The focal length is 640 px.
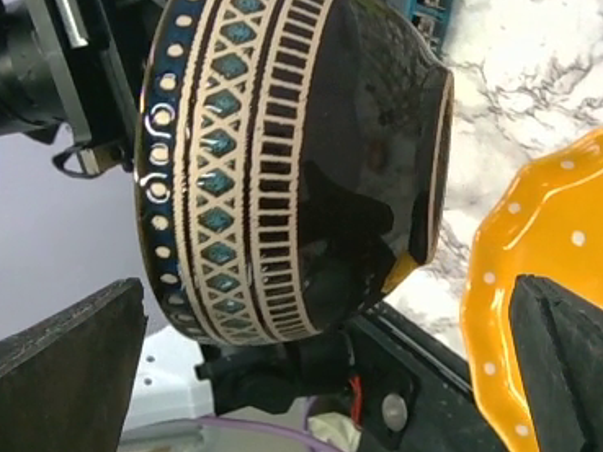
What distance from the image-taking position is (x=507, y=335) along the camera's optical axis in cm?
36.9

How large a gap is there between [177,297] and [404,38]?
0.083 m

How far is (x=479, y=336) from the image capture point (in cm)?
37.8

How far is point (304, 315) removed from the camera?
0.153 metres

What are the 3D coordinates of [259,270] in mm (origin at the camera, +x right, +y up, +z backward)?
(-9, -9, -139)

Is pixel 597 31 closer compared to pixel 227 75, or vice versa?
pixel 227 75

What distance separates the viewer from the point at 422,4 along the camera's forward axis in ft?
1.595

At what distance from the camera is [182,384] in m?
0.493

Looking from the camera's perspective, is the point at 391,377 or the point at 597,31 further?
the point at 391,377

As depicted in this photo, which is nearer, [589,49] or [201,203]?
[201,203]

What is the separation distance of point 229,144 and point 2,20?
0.185 m

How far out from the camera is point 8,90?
0.272 m

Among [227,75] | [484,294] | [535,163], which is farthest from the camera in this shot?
[484,294]

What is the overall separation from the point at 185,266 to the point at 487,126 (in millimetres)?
371

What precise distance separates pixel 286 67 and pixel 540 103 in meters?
0.338

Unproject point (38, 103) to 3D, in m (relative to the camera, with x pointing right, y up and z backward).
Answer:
(-0.108, 0.051, -0.273)

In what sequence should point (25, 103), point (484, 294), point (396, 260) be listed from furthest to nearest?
point (484, 294) > point (25, 103) > point (396, 260)

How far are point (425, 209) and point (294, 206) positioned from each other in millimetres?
40

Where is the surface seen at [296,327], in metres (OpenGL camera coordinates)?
(-0.001, -0.025, -0.157)

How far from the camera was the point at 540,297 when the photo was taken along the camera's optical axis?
0.128 m

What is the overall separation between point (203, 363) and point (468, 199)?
0.235 meters

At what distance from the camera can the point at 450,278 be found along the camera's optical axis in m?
0.489

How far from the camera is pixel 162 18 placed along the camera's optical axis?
13.6 centimetres
